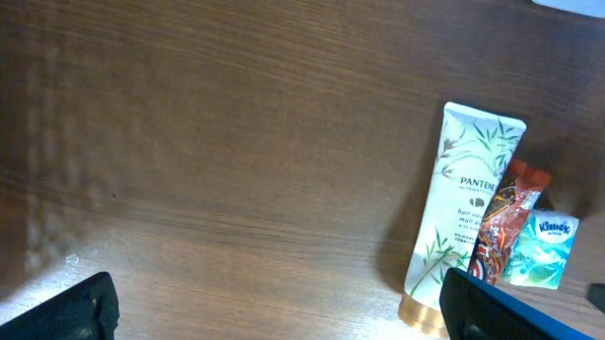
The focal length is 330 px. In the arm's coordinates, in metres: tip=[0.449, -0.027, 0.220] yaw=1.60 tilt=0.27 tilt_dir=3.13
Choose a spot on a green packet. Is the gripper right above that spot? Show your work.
Green packet: at (538, 259)
Spot straight below the gripper: (278, 162)
Error right in the image: about 0.250 m
Error up in the image: about -0.087 m
Image right, in the arm's axes = (cos(yaw), sin(yaw)) = (cos(1.60), sin(1.60)) = (-0.029, 1.000)
Image up, in the arm's axes = (-sin(yaw), cos(yaw)) = (-1.000, -0.029)
Move = error right * image right + error up * image up = 0.250 * (-0.029, 1.000) + (-0.087) * (-1.000, -0.029) = (0.080, 0.253) m
Target = tip + move = (0.449, -0.027) + (0.080, 0.253) = (0.529, 0.226) m
Distance to move = sqrt(0.080^2 + 0.253^2) = 0.265 m
Lined up (within 0.02 m)? 0.265 >= 0.02, so no
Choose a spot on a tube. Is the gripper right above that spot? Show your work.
Tube: at (479, 134)
Spot straight below the gripper: (278, 162)
Error right in the image: about 0.182 m
Error up in the image: about 0.031 m
Image right, in the arm's axes = (cos(yaw), sin(yaw)) = (cos(1.60), sin(1.60)) = (-0.029, 1.000)
Image up, in the arm's axes = (-sin(yaw), cos(yaw)) = (-1.000, -0.029)
Move = error right * image right + error up * image up = 0.182 * (-0.029, 1.000) + 0.031 * (-1.000, -0.029) = (-0.036, 0.181) m
Target = tip + move = (0.449, -0.027) + (-0.036, 0.181) = (0.413, 0.154) m
Distance to move = sqrt((-0.036)^2 + 0.181^2) = 0.185 m
Lined up (within 0.02 m)? 0.185 >= 0.02, so no
